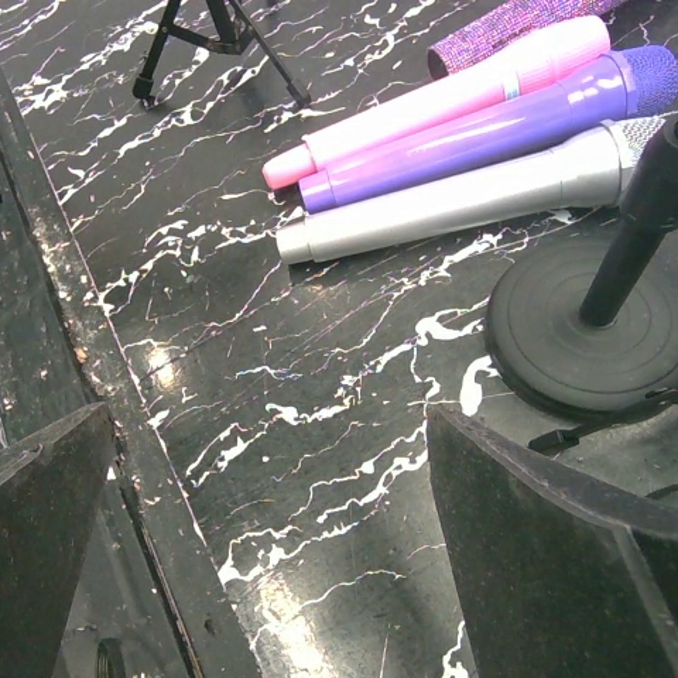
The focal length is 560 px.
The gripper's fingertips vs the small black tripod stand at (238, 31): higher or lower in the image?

In the image, the gripper's fingertips appear lower than the small black tripod stand at (238, 31).

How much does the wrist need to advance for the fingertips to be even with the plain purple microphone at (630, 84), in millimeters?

Estimated 242 millimeters.

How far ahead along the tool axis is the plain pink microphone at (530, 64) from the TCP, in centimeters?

Something like 28.5 centimeters.

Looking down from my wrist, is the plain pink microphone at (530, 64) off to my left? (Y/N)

N

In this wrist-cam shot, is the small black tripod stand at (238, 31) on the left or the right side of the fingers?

Easy: left.

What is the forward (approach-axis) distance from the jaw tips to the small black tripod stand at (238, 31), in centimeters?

It's 41.9 centimeters.

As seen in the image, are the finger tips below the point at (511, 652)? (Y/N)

N.

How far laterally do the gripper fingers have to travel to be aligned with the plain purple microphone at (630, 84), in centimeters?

Something like 21.1 centimeters right.

